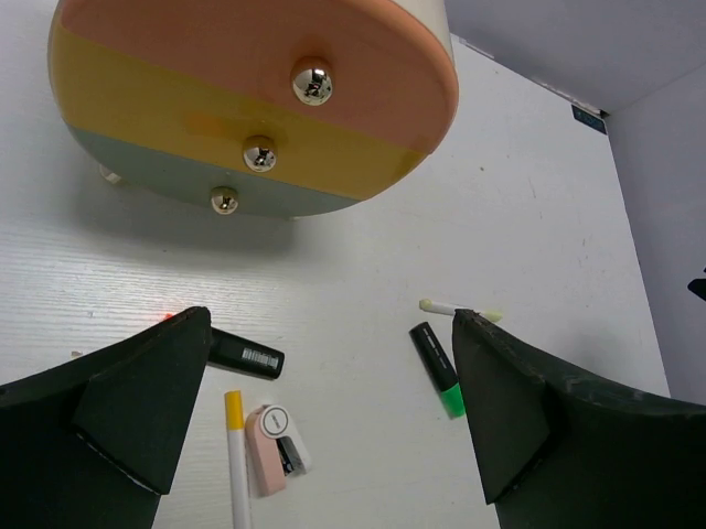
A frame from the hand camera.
width of the metal knob at x=258, y=149 in scene: 2.0 centimeters
straight-line distance the metal knob at x=258, y=149 to the yellow-and-white pencil at x=234, y=402: 20.6 centimeters
the yellow-and-white pencil at x=234, y=402 or the metal knob at x=258, y=149 nearer camera: the metal knob
